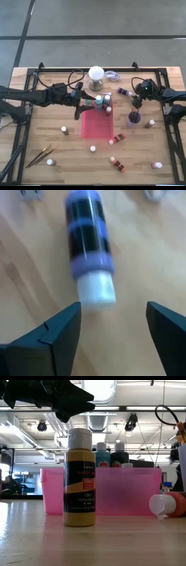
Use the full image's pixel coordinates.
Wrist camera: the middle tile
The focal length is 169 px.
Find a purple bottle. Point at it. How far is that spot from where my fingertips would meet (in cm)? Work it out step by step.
Where the fingertips would meet: at (118, 310), depth ≈ 10.9 cm
Purple bottle: at (87, 247), depth ≈ 11.9 cm
Forward = object depth - fingertip depth = 11.9 - 10.9 = 1.0 cm
Right of the fingertips ≈ -2.1 cm
Down from the fingertips ≈ -4.3 cm
Distance = √(forward² + right² + down²) = √(1.0² + (-2.1)² + (-4.3)²) = 4.9 cm
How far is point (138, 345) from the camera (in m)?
0.13
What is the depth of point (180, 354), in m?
0.07
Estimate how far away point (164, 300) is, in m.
0.14
